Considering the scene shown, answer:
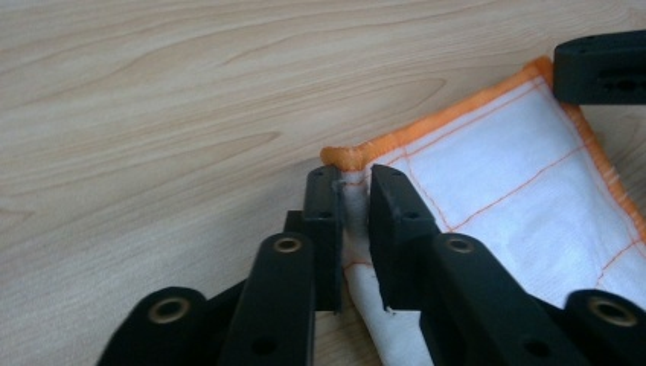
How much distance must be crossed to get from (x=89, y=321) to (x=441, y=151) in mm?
133

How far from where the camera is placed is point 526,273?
109mm

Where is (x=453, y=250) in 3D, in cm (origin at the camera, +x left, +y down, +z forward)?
(-2.7, 1.4, 6.8)

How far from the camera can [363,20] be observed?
191 millimetres

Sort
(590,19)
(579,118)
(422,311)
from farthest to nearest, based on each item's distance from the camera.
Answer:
(590,19) → (579,118) → (422,311)

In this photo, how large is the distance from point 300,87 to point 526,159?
4.13 inches

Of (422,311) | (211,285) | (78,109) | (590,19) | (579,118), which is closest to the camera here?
(422,311)

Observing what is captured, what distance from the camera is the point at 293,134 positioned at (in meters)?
0.14

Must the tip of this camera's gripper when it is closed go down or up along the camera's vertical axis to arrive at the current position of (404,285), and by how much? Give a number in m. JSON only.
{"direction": "down", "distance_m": 0.018}

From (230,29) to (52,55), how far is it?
0.258 feet

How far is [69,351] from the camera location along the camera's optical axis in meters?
0.10

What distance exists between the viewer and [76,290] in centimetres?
10.2

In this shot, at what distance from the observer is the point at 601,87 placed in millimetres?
139

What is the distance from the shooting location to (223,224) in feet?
0.39

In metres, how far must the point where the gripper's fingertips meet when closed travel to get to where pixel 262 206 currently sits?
0.04

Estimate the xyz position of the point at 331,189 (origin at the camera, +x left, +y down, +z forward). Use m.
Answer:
(-0.003, 0.002, 0.090)

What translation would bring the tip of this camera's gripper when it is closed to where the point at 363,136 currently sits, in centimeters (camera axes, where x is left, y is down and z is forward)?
(-0.8, -2.8, 3.7)

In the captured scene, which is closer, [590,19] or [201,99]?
[201,99]

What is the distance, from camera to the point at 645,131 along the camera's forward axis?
0.19 m

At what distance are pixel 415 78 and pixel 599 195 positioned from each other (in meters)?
0.10

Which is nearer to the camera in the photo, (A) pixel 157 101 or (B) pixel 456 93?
(A) pixel 157 101

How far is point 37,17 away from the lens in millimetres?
151

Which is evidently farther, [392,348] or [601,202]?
[601,202]

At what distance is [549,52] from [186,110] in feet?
0.72

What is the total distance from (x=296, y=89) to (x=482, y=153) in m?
0.09

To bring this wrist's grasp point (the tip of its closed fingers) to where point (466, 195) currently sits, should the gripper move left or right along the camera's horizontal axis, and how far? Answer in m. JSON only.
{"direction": "right", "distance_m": 0.043}

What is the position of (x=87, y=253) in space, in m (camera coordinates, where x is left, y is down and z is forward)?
(0.077, 0.024, 0.108)
